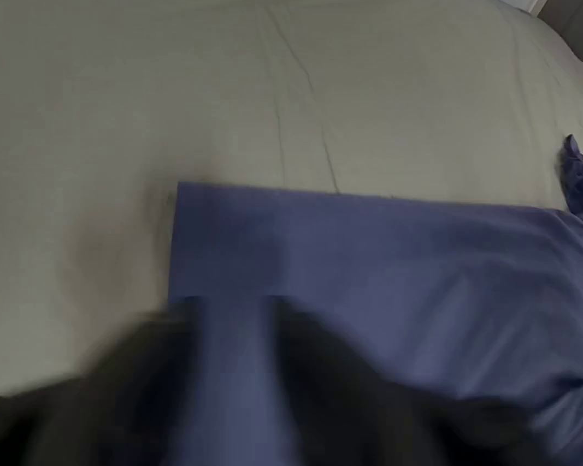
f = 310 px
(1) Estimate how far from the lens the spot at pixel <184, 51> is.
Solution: ~18.5 centimeters.
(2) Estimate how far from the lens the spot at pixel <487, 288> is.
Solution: ~19.0 centimeters.
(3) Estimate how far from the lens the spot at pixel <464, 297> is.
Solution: ~18.5 centimeters.
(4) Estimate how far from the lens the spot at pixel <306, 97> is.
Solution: ~19.9 centimeters.
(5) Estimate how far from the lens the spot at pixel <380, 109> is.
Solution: ~21.3 centimeters.
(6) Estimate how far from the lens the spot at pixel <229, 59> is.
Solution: ~19.2 centimeters.
